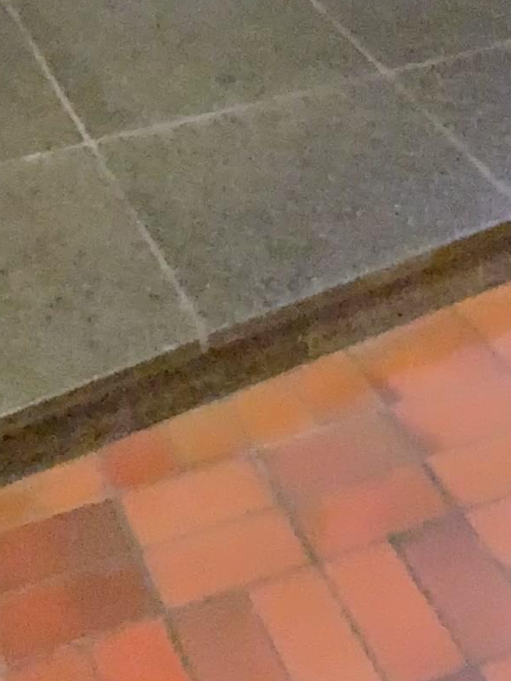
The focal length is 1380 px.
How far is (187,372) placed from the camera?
1.96m

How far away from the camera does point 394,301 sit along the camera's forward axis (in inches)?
82.4

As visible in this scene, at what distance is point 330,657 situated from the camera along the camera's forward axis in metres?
1.71

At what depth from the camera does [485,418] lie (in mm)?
2007

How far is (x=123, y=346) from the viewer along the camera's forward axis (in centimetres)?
190

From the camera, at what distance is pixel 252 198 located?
2139mm

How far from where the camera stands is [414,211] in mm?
2113

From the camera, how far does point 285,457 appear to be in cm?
196
